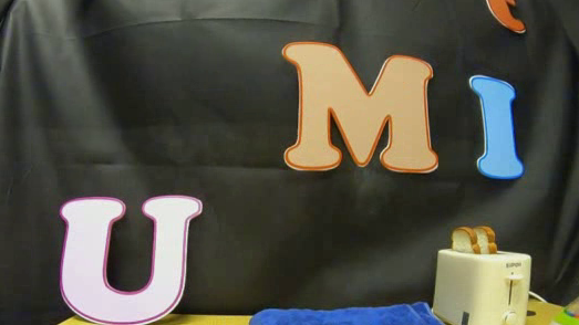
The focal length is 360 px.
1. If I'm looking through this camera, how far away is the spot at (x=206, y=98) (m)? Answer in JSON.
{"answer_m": 0.721}
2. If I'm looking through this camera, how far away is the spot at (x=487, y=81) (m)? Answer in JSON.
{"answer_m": 0.801}
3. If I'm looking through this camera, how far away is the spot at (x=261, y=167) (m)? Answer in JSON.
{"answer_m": 0.703}
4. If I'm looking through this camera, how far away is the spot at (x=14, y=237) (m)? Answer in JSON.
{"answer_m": 0.548}
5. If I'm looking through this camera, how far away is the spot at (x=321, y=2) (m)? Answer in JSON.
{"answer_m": 0.818}
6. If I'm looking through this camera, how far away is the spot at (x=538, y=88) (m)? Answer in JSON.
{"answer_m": 0.824}
